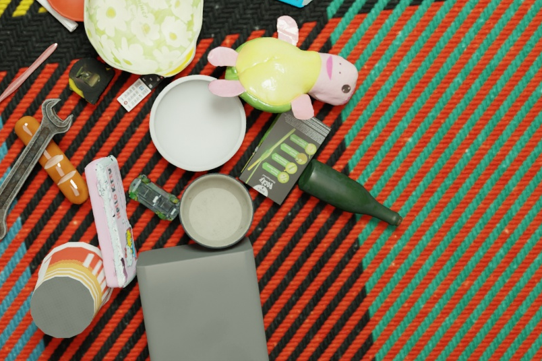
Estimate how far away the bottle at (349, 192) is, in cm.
98.7
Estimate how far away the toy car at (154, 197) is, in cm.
98.8
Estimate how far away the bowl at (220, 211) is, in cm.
97.3
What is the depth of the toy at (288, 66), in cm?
94.6
